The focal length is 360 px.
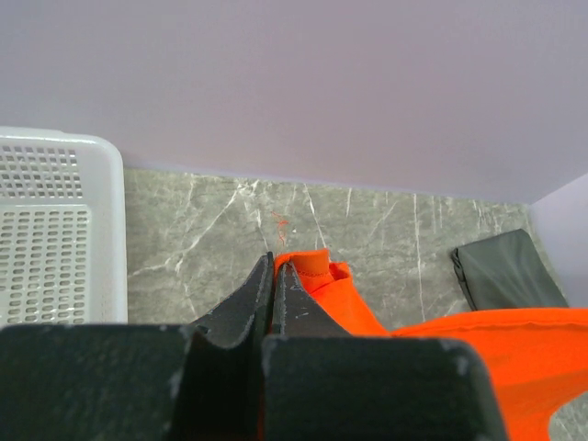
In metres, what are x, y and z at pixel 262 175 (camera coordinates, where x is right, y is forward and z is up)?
(-0.051, 0.602, 0.080)

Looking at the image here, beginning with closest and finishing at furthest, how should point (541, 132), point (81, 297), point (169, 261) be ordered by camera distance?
point (81, 297), point (169, 261), point (541, 132)

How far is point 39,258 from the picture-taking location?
434 millimetres

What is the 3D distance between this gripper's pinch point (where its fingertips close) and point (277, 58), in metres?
0.321

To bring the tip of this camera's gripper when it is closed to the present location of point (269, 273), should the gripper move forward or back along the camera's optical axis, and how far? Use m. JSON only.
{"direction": "back", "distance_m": 0.027}

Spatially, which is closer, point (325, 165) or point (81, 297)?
point (81, 297)

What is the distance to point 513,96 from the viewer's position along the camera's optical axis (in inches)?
19.93

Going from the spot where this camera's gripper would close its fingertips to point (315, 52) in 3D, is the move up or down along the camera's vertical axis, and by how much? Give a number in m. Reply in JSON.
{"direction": "up", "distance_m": 0.207}

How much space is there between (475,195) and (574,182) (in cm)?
22.0

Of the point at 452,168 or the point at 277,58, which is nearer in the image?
the point at 277,58

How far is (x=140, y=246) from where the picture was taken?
0.484 meters

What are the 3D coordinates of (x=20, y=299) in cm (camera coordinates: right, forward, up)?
(-31.2, 40.8, -8.8)

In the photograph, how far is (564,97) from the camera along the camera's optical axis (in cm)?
52.5

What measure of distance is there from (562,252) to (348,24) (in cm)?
73.4

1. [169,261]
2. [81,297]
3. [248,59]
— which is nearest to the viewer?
[248,59]

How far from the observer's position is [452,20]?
38.5 centimetres

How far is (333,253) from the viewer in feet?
1.935

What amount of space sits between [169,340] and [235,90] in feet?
1.437

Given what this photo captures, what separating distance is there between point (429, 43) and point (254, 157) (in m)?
0.281

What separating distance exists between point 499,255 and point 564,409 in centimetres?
27.8

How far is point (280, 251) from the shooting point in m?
0.557

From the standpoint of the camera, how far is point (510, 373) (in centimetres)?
30.2

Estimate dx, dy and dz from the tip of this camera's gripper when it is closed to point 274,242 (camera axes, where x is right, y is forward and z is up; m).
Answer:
(-0.023, 0.411, -0.012)

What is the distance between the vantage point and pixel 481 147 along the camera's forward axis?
614 millimetres

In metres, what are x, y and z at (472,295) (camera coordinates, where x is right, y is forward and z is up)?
(0.321, 0.638, -0.129)

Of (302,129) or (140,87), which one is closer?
(140,87)

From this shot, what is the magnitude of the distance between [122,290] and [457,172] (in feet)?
1.983
